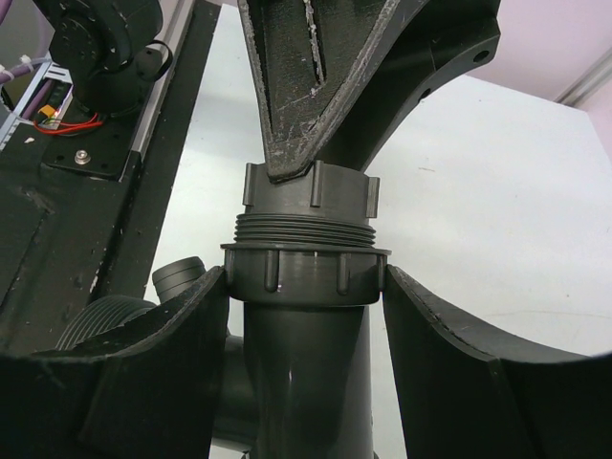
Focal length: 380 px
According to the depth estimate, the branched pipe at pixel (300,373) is 12 cm from the camera.
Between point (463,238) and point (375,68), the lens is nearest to point (375,68).
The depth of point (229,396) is 13 cm.
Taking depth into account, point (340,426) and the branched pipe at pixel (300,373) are 2 cm apart.
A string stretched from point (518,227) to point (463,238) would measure 10 cm.
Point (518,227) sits 51 cm from the camera.
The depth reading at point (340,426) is 13 cm.
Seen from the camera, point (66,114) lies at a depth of 39 cm.
